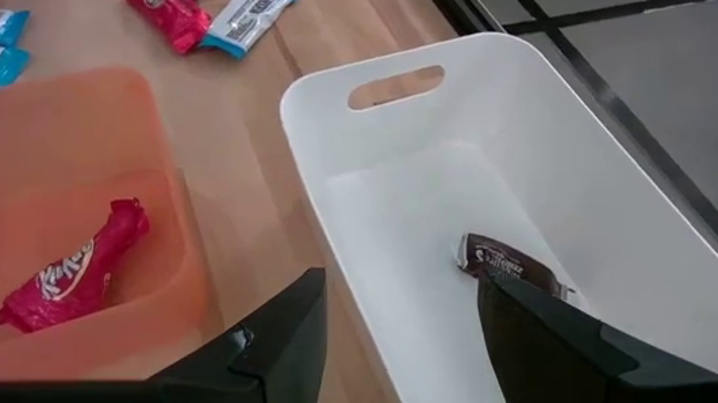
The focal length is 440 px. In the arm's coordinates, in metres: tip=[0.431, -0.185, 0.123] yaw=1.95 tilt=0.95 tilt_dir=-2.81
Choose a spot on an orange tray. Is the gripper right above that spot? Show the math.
Orange tray: at (37, 152)
Spot straight below the gripper: (387, 367)
Error right in the picture ~ -0.180 m
Error up in the picture ~ 0.107 m
Picture right, in the arm's axes = (cos(yaw), sin(yaw)) = (cos(1.95), sin(1.95)) = (-0.370, 0.929)
Picture up, in the arm's axes = (-sin(yaw), cos(yaw)) = (-0.929, -0.370)
Move = error right * picture right + error up * picture up = -0.180 * (-0.370, 0.929) + 0.107 * (-0.929, -0.370) = (-0.033, -0.207) m
New position = tip + move = (0.431, -0.185) + (-0.033, -0.207) = (0.398, -0.392) m
Distance to move = sqrt((-0.033)**2 + (-0.207)**2) = 0.210 m
Lined up (within 0.02 m)? 0.210 >= 0.02, so no
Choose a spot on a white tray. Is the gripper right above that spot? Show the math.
White tray: at (579, 207)
Spot straight below the gripper: (387, 367)
Error right in the picture ~ 0.104 m
Error up in the picture ~ 0.087 m
Picture right, in the arm's axes = (cos(yaw), sin(yaw)) = (cos(1.95), sin(1.95)) = (-0.370, 0.929)
Picture up, in the arm's axes = (-sin(yaw), cos(yaw)) = (-0.929, -0.370)
Move = error right * picture right + error up * picture up = 0.104 * (-0.370, 0.929) + 0.087 * (-0.929, -0.370) = (-0.119, 0.064) m
New position = tip + move = (0.431, -0.185) + (-0.119, 0.064) = (0.312, -0.121) m
Distance to move = sqrt((-0.119)**2 + 0.064**2) = 0.135 m
Lined up (within 0.02 m)? 0.135 >= 0.02, so no
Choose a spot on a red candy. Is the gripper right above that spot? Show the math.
Red candy: at (72, 268)
Spot straight below the gripper: (387, 367)
Error right in the picture ~ -0.142 m
Error up in the picture ~ 0.045 m
Picture right, in the arm's axes = (cos(yaw), sin(yaw)) = (cos(1.95), sin(1.95)) = (-0.370, 0.929)
Picture up, in the arm's axes = (-sin(yaw), cos(yaw)) = (-0.929, -0.370)
Move = error right * picture right + error up * picture up = -0.142 * (-0.370, 0.929) + 0.045 * (-0.929, -0.370) = (0.011, -0.149) m
New position = tip + move = (0.431, -0.185) + (0.011, -0.149) = (0.442, -0.334) m
Distance to move = sqrt(0.011**2 + (-0.149)**2) = 0.149 m
Lined up (within 0.02 m)? 0.149 >= 0.02, so no
